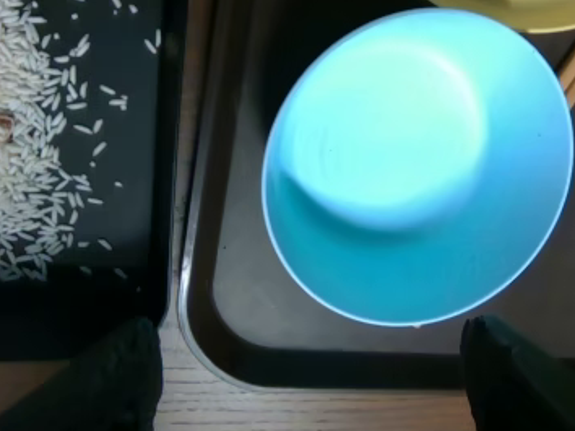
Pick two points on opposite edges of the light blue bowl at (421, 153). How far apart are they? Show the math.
Real span ≈ 12.1 cm
Opposite edges: (300, 285), (535, 50)
Apparent span = √((535 − 300)² + (285 − 50)²) = 332 px
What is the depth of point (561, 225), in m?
0.268
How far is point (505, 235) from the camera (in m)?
0.222
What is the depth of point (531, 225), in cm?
21.5
